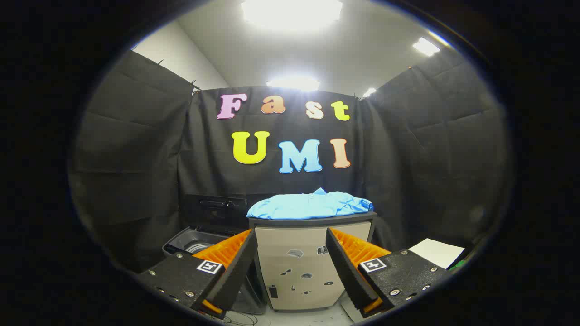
Depth comparison between point [265, 235] and point [297, 59]: which is farther? Tell me briefly.

Probably point [297, 59].

what is distance of point [182, 98] to the camera
Measure in centimetres. Tell me briefly.

Roughly 92.5 cm from the viewpoint.

Is point [271, 205] less than 30 cm away from where the picture was taken? Reply YES or NO.

NO.

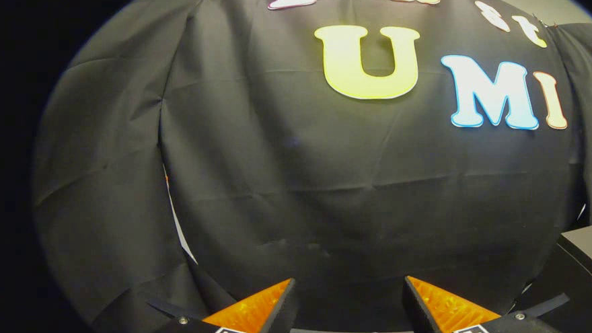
what is distance of point [527, 195] to the camera
Measure in centimetres. Tell me briefly.

Roughly 45.4 cm from the viewpoint.

Is point [272, 138] less than 29 cm away from where the picture was taken? Reply YES or NO.

NO.

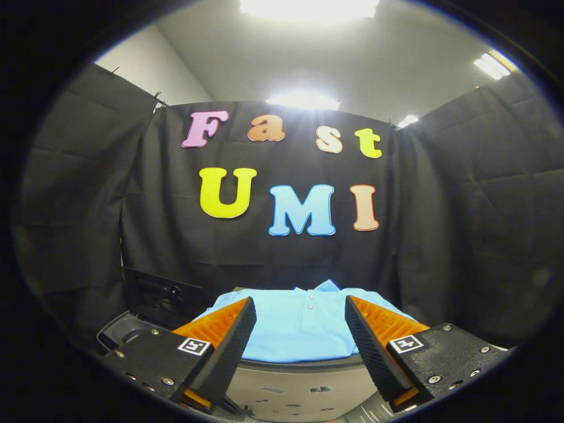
what is distance of point [450, 206] to the camera
Measure in centimetres. Tell me briefly.

Roughly 64.8 cm from the viewpoint.

Is point [341, 244] less than 120 cm away from where the picture was taken? Reply YES or NO.

YES.

